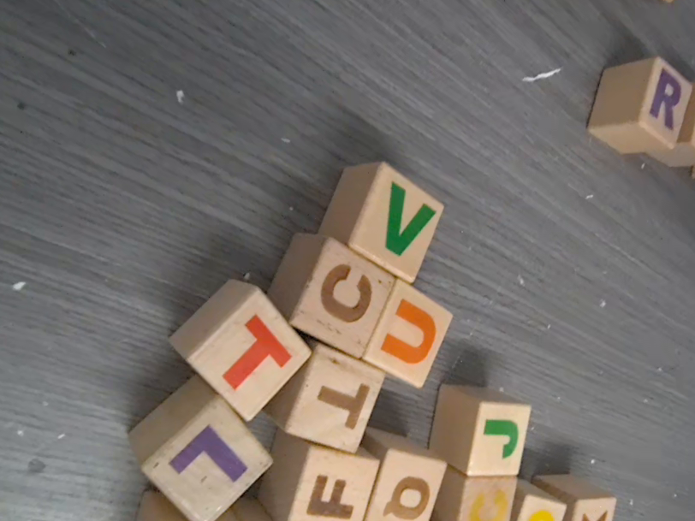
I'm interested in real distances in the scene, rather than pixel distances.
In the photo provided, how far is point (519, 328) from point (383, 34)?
0.135 metres

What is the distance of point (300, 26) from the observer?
0.209 m

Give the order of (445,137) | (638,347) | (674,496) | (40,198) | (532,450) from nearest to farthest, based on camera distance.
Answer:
(40,198) → (445,137) → (532,450) → (638,347) → (674,496)

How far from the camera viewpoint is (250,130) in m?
0.202

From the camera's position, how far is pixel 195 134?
193 millimetres

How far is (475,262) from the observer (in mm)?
254

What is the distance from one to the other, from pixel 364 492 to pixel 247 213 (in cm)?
10.0

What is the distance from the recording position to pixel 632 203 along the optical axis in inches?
11.93

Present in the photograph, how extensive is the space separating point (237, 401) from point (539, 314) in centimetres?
16.4

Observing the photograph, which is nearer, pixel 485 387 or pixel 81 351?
pixel 81 351

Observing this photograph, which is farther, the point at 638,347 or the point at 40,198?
the point at 638,347

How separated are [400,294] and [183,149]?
84 mm

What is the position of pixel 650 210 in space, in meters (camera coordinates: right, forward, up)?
(0.164, 0.310, 0.024)

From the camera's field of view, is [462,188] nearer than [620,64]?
Yes

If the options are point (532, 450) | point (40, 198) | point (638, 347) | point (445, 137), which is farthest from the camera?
point (638, 347)

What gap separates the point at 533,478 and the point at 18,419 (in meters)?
0.229

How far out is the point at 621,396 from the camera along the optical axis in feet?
1.019

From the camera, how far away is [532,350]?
0.274m

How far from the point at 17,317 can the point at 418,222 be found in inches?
5.07

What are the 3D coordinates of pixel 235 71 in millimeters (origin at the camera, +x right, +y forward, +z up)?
(-36, 199, 56)

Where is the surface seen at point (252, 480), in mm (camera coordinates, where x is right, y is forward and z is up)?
(-30, 176, -66)

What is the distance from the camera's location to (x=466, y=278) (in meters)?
0.252

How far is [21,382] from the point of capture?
17.1 centimetres
